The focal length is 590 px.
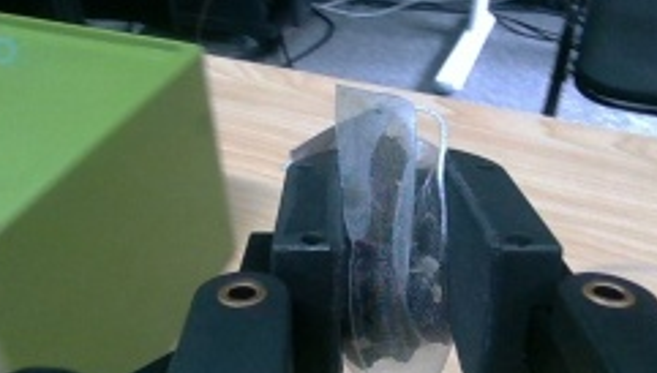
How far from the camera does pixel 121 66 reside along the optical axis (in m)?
0.256

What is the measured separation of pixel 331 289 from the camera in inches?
3.10

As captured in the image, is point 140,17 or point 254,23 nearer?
point 140,17

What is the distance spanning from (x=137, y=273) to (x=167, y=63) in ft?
0.290

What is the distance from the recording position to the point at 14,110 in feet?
0.754

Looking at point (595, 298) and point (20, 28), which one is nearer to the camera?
point (595, 298)

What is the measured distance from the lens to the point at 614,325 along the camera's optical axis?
0.067 meters

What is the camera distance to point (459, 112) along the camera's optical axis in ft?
1.457

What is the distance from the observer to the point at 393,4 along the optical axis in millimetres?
2074

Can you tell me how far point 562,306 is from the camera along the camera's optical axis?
0.071 metres

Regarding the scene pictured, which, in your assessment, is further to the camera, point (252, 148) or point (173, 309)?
point (252, 148)

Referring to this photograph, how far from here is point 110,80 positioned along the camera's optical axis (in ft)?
0.808

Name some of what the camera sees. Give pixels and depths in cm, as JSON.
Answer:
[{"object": "green lid", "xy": [1, 123], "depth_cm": 22.2}, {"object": "single tea bag", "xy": [388, 260], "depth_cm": 9.0}]

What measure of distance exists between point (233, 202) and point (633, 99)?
65.1 centimetres

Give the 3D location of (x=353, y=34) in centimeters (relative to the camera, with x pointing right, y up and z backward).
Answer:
(7.8, 49.0, -189.3)

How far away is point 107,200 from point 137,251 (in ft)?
0.113

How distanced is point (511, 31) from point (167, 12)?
3.457ft

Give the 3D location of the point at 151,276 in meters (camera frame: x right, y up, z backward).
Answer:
(-0.077, -0.039, -0.256)
